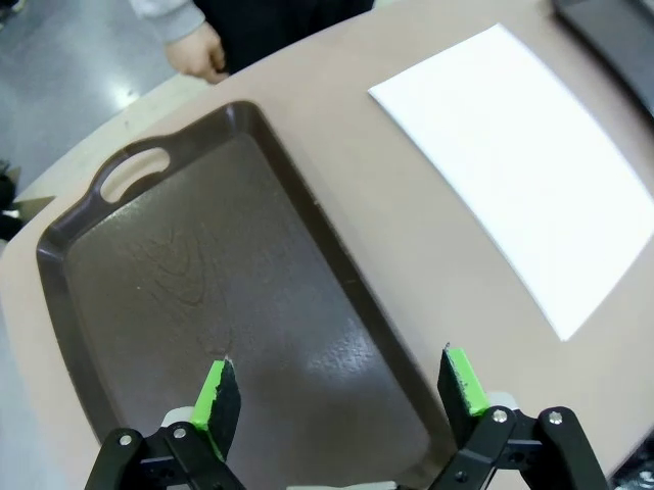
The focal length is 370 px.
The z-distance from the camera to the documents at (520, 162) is 327 millimetres.
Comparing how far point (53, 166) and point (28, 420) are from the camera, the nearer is point (28, 420).
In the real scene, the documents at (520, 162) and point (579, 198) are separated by 77 millimetres, point to point.
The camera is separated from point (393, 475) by 265 millimetres.
